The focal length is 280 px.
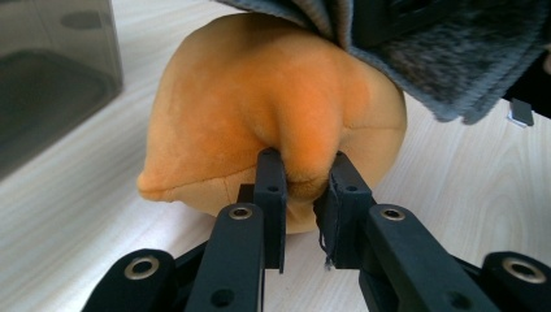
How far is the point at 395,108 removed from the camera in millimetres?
101

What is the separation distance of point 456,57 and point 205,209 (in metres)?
0.119

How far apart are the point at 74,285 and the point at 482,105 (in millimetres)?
212

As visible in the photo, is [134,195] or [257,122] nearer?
[257,122]

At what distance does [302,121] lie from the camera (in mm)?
87

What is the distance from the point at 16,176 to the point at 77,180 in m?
0.037

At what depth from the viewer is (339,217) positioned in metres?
0.078

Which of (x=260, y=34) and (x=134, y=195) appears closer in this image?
(x=260, y=34)

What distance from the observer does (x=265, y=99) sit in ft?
0.298

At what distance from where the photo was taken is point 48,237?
161 mm

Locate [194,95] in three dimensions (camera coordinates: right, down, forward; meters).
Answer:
(-0.029, -0.022, 0.101)

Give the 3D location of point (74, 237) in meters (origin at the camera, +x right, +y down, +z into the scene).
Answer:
(-0.117, 0.048, 0.163)

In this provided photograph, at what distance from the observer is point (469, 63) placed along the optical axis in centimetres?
9.8

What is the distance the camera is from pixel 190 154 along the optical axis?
0.357ft

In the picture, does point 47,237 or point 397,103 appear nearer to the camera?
point 397,103

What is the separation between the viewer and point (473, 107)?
11.1 centimetres

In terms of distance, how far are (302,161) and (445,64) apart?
65 millimetres

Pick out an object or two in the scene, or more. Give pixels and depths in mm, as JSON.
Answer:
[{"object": "orange plush toy", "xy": [260, 98], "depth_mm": 91}]
